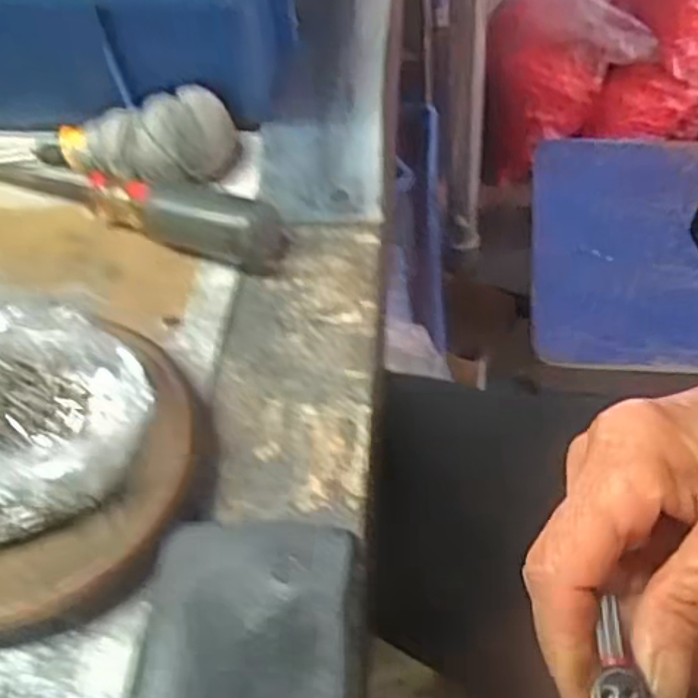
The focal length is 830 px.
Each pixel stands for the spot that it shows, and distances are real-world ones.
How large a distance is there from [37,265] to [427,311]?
754mm

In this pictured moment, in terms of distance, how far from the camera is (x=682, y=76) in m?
1.15

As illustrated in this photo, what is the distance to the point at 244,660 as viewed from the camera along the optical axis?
0.23 m

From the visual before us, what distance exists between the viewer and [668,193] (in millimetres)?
1097

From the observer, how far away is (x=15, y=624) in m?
0.24

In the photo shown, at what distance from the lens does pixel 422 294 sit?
1.08m

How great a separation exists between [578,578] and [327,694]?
0.250ft

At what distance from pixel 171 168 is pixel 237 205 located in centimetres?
4.7

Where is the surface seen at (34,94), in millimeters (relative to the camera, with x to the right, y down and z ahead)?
(-129, -102, 387)

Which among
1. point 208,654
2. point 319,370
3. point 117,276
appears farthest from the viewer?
point 117,276

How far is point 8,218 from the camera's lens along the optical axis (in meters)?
0.37

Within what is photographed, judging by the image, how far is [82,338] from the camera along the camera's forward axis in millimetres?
283

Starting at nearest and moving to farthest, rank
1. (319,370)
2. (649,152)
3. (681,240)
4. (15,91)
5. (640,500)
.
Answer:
(640,500)
(319,370)
(15,91)
(681,240)
(649,152)

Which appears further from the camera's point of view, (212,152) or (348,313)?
(212,152)

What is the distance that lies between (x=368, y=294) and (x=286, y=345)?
0.127ft

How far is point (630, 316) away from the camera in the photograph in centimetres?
98.3

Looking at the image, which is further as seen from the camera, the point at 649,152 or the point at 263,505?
the point at 649,152

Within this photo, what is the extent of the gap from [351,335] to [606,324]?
2.393ft

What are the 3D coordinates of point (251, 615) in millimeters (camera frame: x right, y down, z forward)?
(-28, 78, 237)

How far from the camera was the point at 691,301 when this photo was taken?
0.98 meters

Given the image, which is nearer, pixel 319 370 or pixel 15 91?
pixel 319 370

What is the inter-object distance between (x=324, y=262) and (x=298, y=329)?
0.04 meters

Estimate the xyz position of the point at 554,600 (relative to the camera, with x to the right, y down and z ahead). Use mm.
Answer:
(53, 64, 203)
